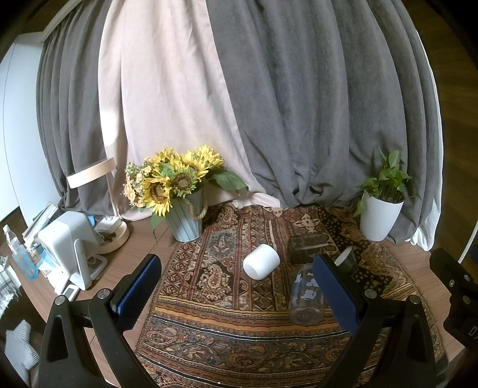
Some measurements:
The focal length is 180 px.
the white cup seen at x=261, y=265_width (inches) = 3.4
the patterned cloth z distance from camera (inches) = 11.8
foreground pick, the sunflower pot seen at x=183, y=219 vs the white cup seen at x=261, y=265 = white cup
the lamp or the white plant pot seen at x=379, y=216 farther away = lamp
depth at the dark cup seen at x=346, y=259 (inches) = 13.7
